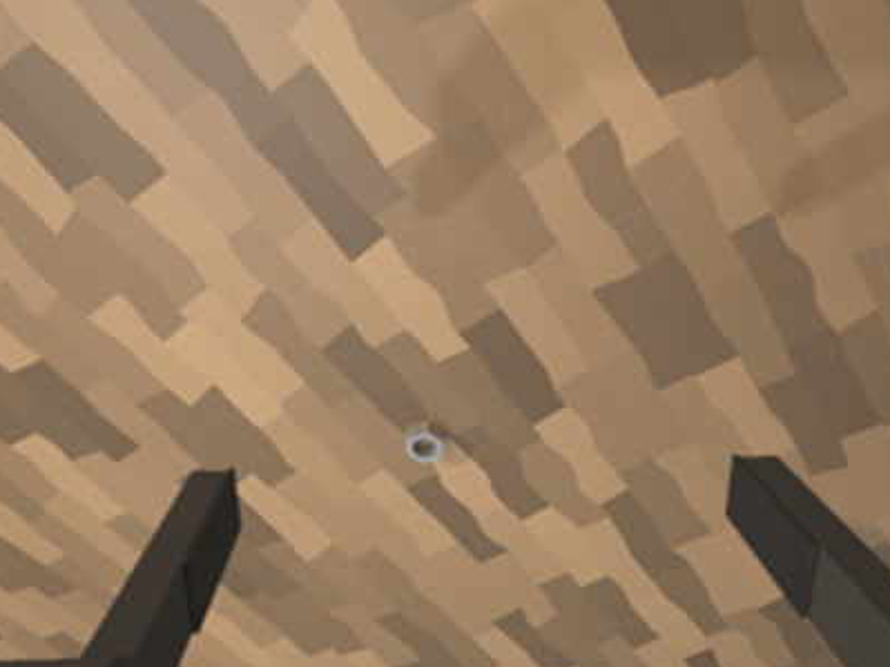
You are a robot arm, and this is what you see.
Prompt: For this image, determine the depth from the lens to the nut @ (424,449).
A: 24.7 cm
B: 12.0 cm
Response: A

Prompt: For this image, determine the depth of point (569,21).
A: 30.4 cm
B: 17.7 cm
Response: B

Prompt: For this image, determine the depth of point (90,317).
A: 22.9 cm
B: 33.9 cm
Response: A

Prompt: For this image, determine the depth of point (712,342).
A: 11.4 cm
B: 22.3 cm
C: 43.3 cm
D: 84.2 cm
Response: B

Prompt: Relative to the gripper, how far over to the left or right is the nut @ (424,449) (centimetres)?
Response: 0.9 cm left

